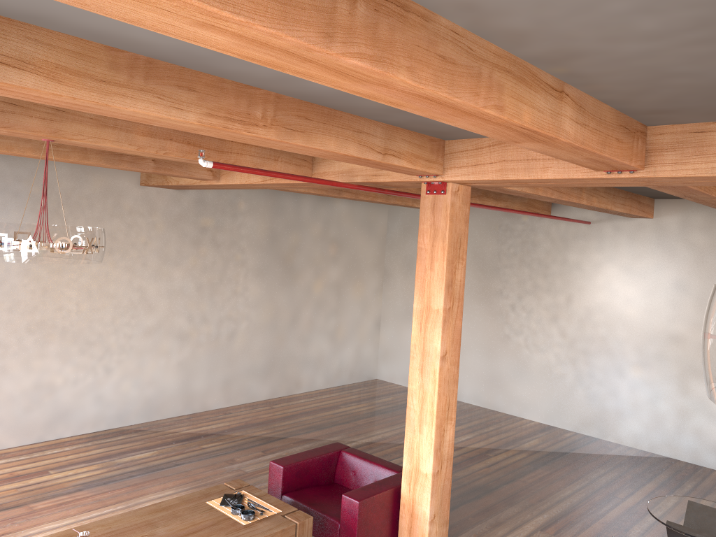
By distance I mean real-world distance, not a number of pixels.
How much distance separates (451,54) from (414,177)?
2.72 meters

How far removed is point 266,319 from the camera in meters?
9.53

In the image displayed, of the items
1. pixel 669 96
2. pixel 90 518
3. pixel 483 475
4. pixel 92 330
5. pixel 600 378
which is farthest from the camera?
pixel 600 378

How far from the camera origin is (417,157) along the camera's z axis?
448cm

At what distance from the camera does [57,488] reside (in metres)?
5.97

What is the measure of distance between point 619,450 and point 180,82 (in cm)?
769

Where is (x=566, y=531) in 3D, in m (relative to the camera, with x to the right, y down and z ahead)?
(1.95, 2.72, 5.78)

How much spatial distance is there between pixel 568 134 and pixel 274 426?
6503 mm

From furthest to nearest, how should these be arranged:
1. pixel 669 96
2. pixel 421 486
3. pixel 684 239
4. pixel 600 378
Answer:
1. pixel 600 378
2. pixel 684 239
3. pixel 421 486
4. pixel 669 96

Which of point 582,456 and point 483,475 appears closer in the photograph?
point 483,475

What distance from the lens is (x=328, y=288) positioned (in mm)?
10503

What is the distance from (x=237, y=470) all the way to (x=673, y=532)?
4.36 metres

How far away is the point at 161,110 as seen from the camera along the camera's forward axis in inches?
117

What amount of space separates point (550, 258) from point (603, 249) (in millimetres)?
808

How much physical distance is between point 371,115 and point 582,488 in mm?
5164

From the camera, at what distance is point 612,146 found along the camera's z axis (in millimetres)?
3341

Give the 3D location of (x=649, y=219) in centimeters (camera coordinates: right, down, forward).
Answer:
(396, -28, 841)

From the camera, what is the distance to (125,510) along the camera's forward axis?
5.60m

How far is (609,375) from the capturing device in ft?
28.5

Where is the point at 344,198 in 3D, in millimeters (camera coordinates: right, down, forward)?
(-184, -563, 8370)

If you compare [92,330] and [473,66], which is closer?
[473,66]

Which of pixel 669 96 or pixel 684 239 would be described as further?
pixel 684 239

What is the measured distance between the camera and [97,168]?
24.6ft
